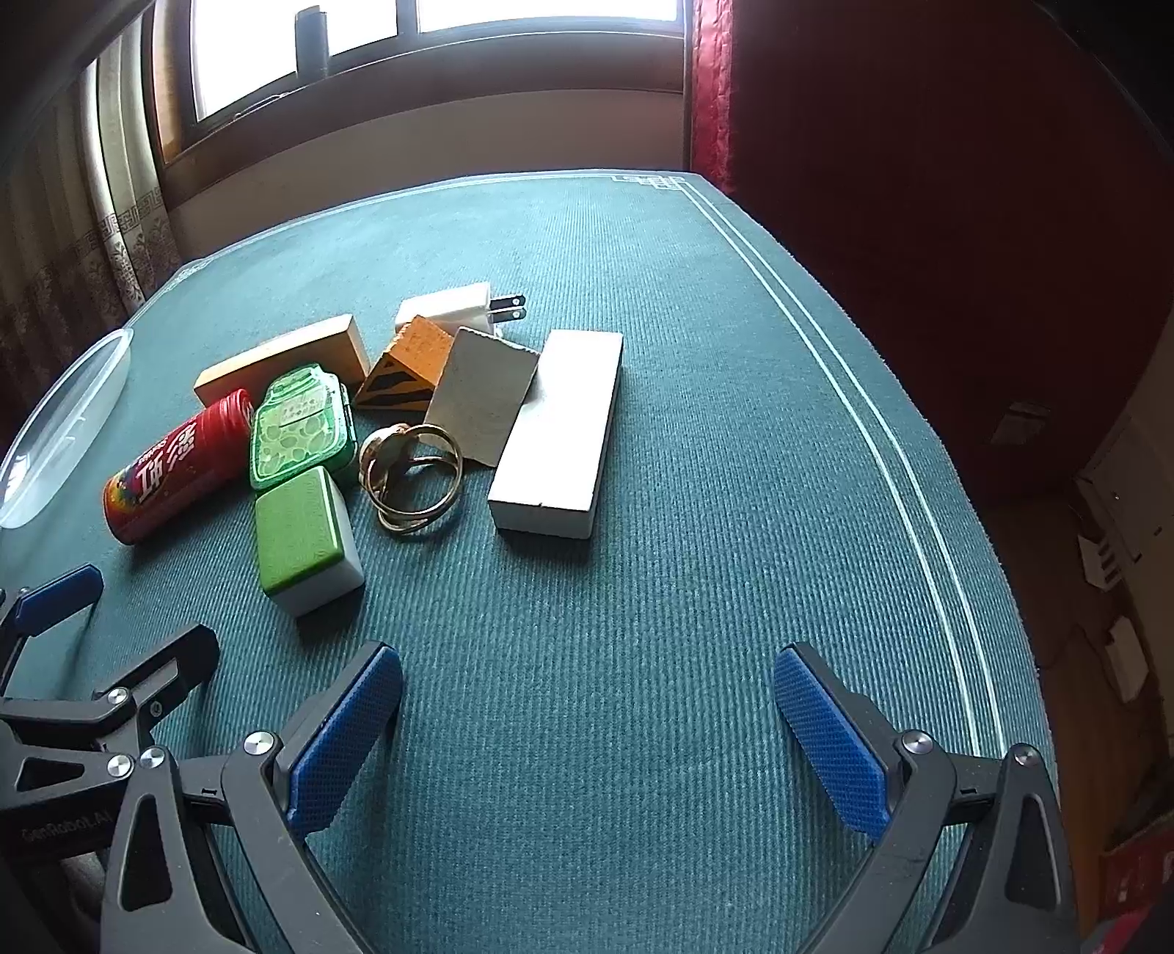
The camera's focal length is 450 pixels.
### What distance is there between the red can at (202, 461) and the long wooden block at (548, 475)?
0.145 m

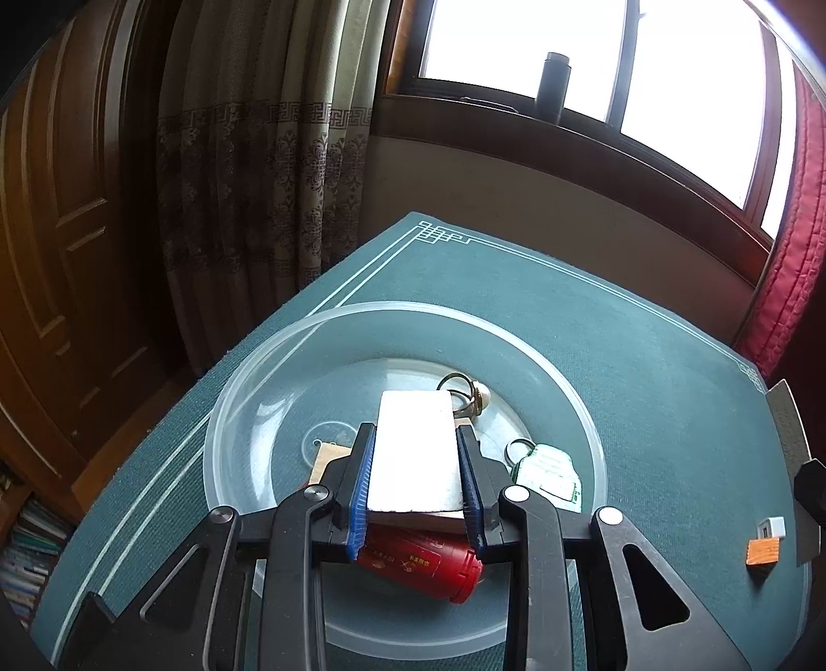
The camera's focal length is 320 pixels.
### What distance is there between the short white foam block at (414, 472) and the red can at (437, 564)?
0.054 m

